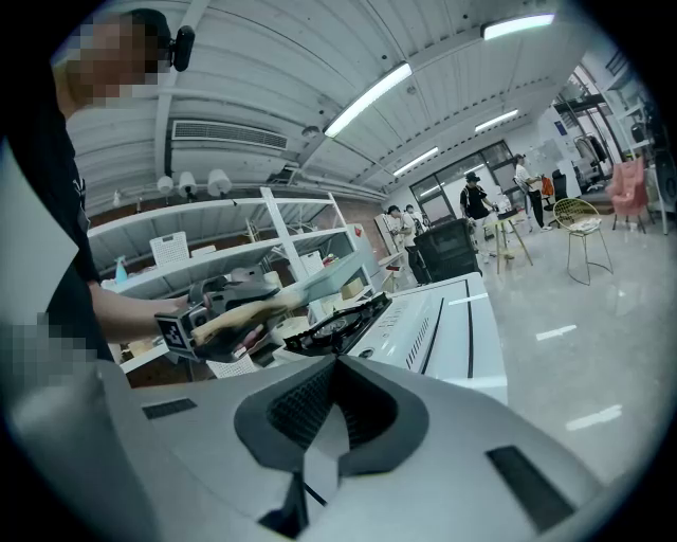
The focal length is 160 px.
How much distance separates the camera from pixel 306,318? 127.0 cm
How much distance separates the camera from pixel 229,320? 18.4 cm
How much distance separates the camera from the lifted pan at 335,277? 28.6 cm
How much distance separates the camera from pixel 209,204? 95.8 cm
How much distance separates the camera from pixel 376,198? 460.8 cm
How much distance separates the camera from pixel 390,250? 445.9 cm
